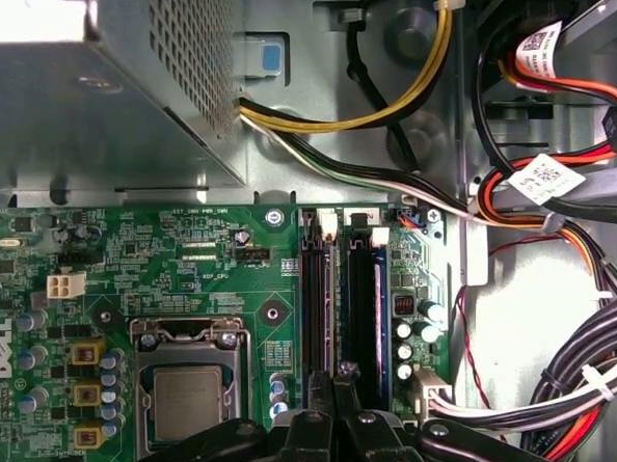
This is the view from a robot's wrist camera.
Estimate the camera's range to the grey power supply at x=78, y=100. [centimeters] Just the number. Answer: 6.5
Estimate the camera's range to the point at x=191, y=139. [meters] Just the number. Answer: 0.094
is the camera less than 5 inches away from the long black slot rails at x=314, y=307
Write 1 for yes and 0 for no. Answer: 0
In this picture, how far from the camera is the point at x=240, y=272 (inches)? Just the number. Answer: 7.3
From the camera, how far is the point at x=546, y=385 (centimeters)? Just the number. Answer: 14.9
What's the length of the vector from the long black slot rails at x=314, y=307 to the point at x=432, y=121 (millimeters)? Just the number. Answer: 106
